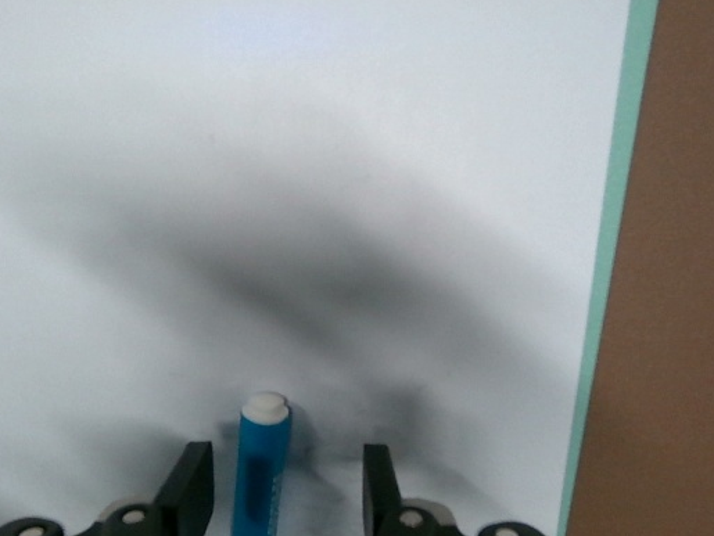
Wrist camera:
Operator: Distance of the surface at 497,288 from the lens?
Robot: 17.5 centimetres.
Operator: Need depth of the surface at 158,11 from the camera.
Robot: 16.0 centimetres.
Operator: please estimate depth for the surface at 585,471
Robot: 18.8 centimetres.
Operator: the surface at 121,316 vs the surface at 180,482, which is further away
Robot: The surface at 121,316.
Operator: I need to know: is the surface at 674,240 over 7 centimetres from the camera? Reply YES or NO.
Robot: YES.
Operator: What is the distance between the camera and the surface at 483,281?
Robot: 17.5 centimetres.
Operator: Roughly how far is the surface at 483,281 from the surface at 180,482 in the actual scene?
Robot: 10.7 centimetres.
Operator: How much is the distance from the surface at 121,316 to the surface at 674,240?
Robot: 18.2 centimetres.
